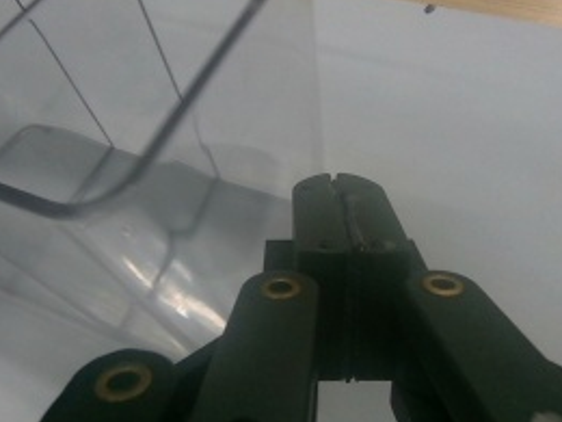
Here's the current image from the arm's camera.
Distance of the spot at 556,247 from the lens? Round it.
The spot at 556,247 sits about 0.13m away.

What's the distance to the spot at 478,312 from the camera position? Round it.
Its depth is about 0.07m.

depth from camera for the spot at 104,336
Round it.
About 0.13m.

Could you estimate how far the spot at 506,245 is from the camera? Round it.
Its depth is about 0.14m.

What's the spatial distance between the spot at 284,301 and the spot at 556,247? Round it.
About 0.10m, straight-line.

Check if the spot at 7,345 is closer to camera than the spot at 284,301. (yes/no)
no

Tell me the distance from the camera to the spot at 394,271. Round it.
0.08m or so.

